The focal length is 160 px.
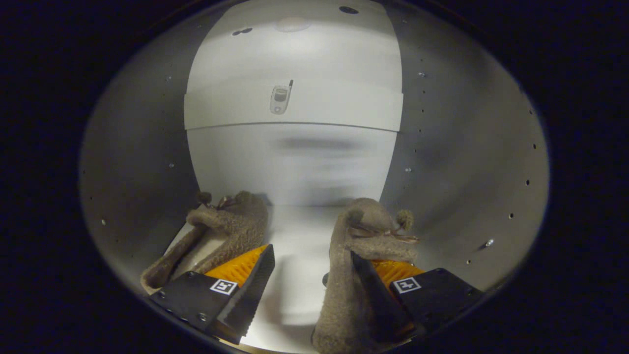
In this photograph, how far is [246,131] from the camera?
7.87 inches

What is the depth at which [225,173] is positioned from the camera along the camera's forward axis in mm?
232

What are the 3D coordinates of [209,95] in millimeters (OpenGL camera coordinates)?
(-162, 149, -162)

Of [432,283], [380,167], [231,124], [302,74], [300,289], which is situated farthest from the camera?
[380,167]

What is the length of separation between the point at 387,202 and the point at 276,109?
233 millimetres

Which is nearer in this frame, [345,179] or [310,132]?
[310,132]

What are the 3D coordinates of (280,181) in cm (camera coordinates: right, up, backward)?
(-6.0, 0.3, -24.6)

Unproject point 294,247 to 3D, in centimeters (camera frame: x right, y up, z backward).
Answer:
(-3.3, -9.9, -20.0)

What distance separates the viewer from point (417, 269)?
81 millimetres

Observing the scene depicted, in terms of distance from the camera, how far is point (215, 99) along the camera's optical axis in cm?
16.7

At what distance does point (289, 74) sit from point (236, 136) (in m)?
0.125

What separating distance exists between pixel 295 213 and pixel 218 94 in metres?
0.251

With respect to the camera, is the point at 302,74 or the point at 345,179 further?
the point at 345,179

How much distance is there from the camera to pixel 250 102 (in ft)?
0.587

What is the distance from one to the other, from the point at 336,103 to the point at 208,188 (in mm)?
266

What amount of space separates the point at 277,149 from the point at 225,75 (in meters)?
0.160

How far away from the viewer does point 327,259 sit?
0.601ft

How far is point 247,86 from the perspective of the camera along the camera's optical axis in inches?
6.54

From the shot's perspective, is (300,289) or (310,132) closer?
(300,289)

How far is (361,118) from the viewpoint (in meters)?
0.201

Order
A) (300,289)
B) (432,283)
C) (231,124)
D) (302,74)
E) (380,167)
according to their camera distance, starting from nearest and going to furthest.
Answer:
(432,283), (300,289), (302,74), (231,124), (380,167)

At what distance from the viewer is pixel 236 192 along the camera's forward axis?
253mm

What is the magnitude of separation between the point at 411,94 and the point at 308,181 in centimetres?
21.6
